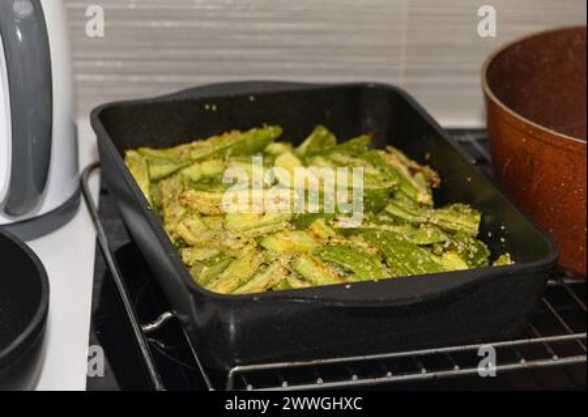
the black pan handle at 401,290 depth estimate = 39.8 inches
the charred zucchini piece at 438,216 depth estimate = 46.5 inches
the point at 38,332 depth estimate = 39.2 inches
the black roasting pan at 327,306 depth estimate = 39.5 inches
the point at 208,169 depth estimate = 47.9 inches
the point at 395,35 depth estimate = 54.8 inches
